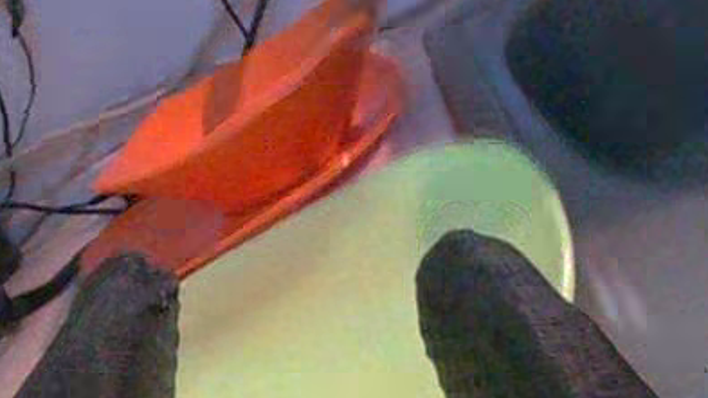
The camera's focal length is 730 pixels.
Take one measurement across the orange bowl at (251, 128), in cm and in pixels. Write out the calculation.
Physical size ≈ 12.9 cm
Endpoints: (145, 195), (366, 57)
Apparent size = √((366 − 145)² + (195 − 57)²) = 261 px
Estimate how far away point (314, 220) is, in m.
0.304
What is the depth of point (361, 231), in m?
0.279
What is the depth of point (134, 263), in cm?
9.8
